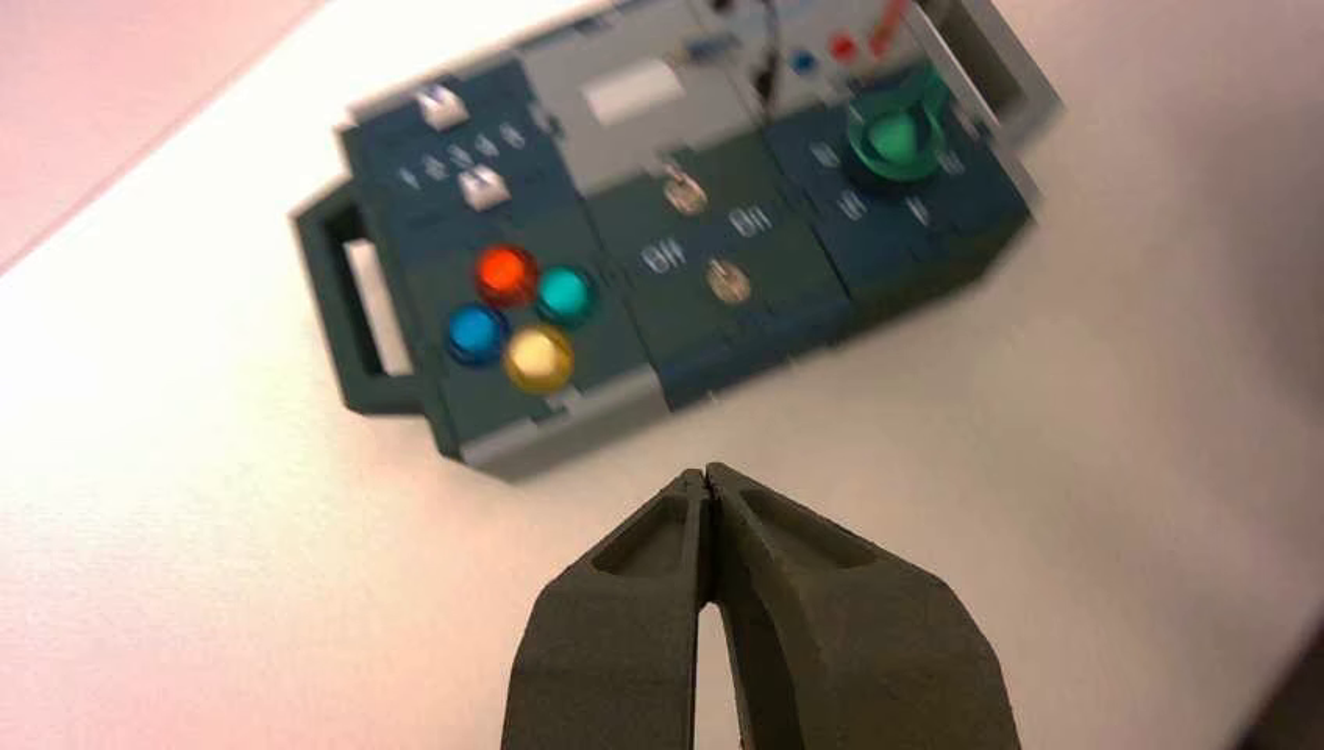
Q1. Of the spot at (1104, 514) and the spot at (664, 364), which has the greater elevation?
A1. the spot at (664, 364)

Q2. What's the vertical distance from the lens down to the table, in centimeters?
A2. approximately 39.4 centimetres

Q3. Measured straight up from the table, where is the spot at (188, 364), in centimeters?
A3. approximately 0.0 centimetres

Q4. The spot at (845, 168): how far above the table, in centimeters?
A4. approximately 8.8 centimetres

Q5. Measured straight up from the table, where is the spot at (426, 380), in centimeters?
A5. approximately 8.8 centimetres

